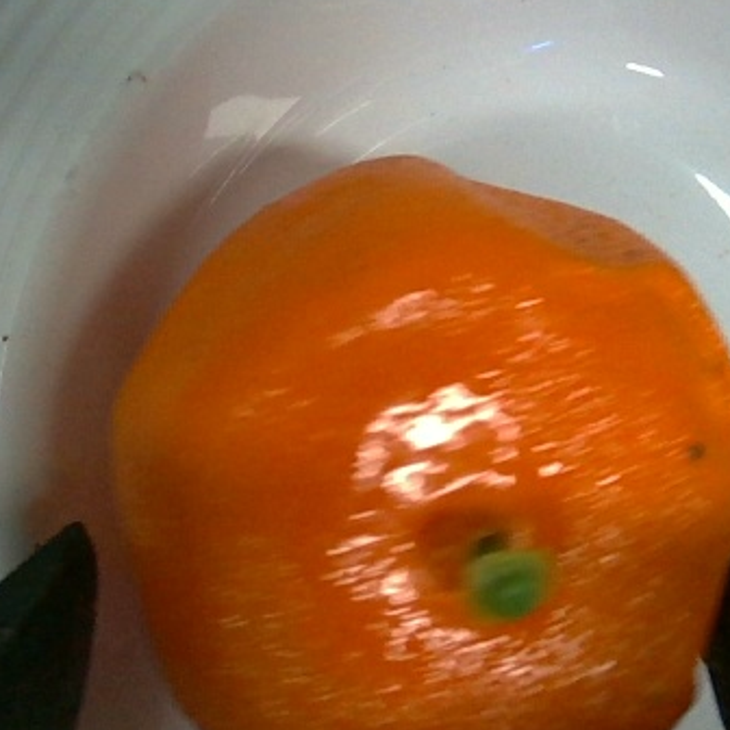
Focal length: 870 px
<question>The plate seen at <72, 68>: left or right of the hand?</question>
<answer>Left</answer>
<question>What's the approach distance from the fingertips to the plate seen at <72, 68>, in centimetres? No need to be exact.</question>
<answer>3 centimetres</answer>
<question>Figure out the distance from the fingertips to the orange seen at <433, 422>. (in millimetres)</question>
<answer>27 millimetres</answer>
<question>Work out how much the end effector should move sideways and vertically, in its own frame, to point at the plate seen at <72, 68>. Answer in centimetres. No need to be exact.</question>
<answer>Left: 4 centimetres, up: 5 centimetres</answer>
